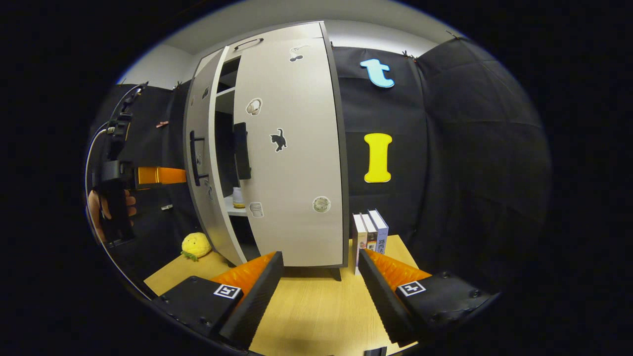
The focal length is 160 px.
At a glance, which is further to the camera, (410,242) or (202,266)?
(410,242)

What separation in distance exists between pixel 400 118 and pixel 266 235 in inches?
37.61

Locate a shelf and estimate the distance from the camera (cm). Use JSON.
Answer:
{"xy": [235, 210], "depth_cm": 44.0}

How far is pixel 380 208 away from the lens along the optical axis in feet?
2.96

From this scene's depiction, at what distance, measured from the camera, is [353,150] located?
823 mm

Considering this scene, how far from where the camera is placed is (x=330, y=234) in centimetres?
40.8

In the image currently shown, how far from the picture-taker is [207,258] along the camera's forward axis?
0.55 metres

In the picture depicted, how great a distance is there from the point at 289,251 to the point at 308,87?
512mm

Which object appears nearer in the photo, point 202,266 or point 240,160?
point 240,160

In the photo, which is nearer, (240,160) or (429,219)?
(240,160)

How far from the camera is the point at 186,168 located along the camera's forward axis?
389mm

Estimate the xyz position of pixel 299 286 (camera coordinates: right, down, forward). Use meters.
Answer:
(-0.063, 0.418, 0.440)

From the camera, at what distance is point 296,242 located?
1.349ft

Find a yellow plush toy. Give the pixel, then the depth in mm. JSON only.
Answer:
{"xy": [196, 245], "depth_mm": 541}

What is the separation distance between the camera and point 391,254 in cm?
61.2

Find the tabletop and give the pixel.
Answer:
(317, 311)

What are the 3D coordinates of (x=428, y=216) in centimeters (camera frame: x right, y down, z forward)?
(71.7, 25.3, 81.6)

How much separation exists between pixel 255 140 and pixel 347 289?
1.928ft

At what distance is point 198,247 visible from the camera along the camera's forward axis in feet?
1.77

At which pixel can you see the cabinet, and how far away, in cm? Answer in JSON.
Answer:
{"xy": [276, 149], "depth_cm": 35.2}

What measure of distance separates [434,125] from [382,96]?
0.38 metres
